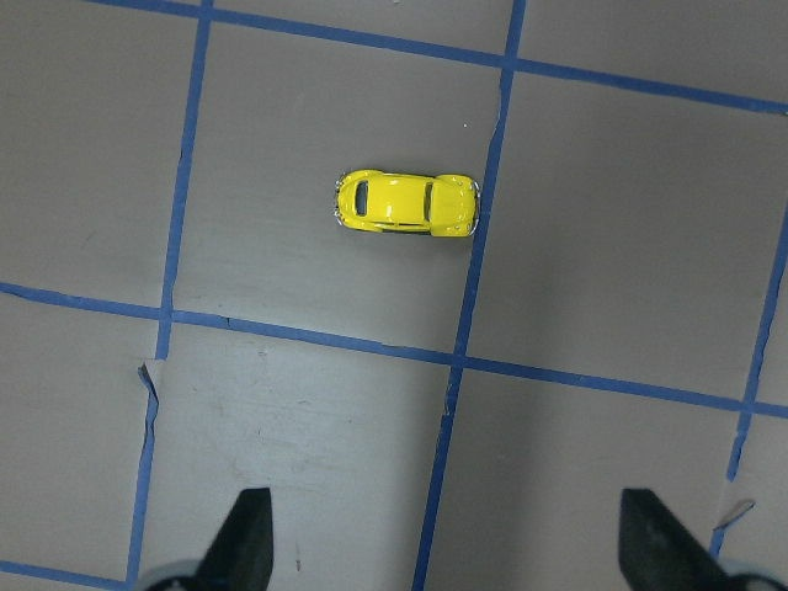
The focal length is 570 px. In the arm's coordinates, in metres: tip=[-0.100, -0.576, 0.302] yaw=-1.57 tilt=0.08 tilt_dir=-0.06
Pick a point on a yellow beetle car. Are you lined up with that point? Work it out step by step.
Yellow beetle car: at (376, 202)
Where the gripper would land: (414, 354)
Offset right in the image ≈ -0.026 m
Offset up in the image ≈ 0.119 m
Image right, in the arm's axes = (cos(yaw), sin(yaw)) = (cos(-1.57), sin(-1.57)) = (0.001, -1.000)
Image up, in the arm's axes = (-sin(yaw), cos(yaw)) = (1.000, 0.001)
Move = offset right × image right + offset up × image up = -0.026 × (0.001, -1.000) + 0.119 × (1.000, 0.001) = (0.119, 0.026) m
New position = tip + move = (-0.100, -0.576) + (0.119, 0.026) = (0.019, -0.550) m
Length of the move = √(0.119² + 0.026²) = 0.122 m
Lined up (within 0.02 m)? 0.122 ≥ 0.02, so no
